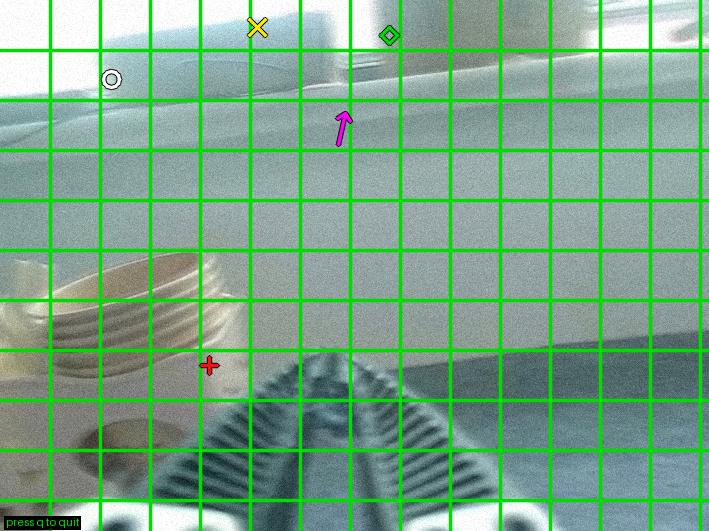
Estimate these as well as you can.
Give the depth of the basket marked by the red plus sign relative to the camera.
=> ~20.4 centimetres.
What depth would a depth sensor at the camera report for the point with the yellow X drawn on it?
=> ~38.3 centimetres.
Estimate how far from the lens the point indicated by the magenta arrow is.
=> ~41.0 centimetres.
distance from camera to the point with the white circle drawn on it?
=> ~40.2 centimetres.
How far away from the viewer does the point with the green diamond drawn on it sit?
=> ~45.8 centimetres.
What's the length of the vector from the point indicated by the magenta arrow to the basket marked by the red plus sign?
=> ~26.9 centimetres.
